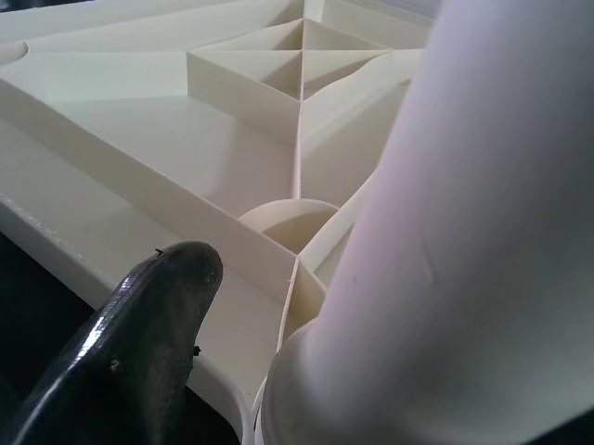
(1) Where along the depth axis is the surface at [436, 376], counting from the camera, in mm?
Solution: around 66 mm
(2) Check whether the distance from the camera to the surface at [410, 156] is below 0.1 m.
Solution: yes
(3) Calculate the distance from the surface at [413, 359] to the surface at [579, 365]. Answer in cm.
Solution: around 2.5 cm
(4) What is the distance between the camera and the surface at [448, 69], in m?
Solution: around 0.060 m
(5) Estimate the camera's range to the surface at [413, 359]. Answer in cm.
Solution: around 6.6 cm
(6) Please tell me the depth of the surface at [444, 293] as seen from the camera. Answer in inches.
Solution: around 2.4 in
